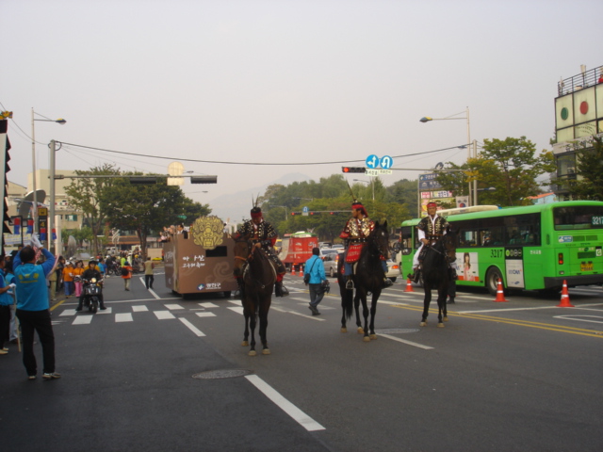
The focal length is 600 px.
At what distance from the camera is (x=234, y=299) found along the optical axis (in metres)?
23.7

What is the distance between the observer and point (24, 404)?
7273 mm

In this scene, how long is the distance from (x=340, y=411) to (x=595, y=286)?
22.8m

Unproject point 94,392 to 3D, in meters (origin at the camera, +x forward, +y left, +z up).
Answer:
(7.79, 2.69, -2.17)

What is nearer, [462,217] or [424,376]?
[424,376]

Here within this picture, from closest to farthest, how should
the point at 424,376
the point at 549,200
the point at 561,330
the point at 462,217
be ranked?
the point at 424,376 → the point at 561,330 → the point at 462,217 → the point at 549,200

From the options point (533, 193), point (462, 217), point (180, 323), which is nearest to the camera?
point (180, 323)

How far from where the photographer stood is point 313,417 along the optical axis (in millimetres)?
6168

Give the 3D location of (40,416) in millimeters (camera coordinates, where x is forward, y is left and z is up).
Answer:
(6656, 2902, -2125)

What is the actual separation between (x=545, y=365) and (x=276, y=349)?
445 centimetres

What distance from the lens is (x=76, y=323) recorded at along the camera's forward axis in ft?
56.4

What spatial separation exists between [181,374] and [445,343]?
470 centimetres

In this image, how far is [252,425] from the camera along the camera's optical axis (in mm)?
5988

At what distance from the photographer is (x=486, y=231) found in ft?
71.9

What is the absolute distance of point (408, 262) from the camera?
90.9 ft

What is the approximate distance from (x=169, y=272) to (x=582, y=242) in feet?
55.3

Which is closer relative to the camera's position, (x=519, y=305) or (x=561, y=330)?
(x=561, y=330)

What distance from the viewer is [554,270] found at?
61.1 feet

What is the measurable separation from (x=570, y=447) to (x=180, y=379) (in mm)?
5111

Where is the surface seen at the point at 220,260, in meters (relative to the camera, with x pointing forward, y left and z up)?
(23.56, 3.21, -1.36)

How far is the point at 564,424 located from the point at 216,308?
50.6 feet

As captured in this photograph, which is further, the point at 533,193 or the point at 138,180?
the point at 533,193

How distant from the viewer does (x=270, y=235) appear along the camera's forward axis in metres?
10.7
